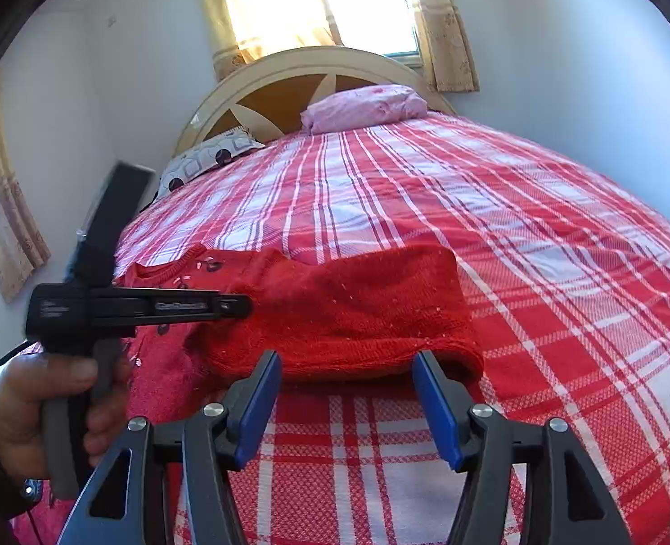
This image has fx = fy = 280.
- Tell me the distance from the camera to the red-and-white plaid bedspread at pixel (500, 207). No need to be exact.
- About 29 centimeters.
- Taking point (269, 271) as the reference, how far behind it is point (397, 146) in depth? No need to be exact.
- About 35 centimeters.
- What distance separates point (162, 119) from the camera? No need to be exact.
- About 144 centimeters.
- Please tell me whether point (337, 324) or point (475, 162) is farther from the camera.
- Point (475, 162).
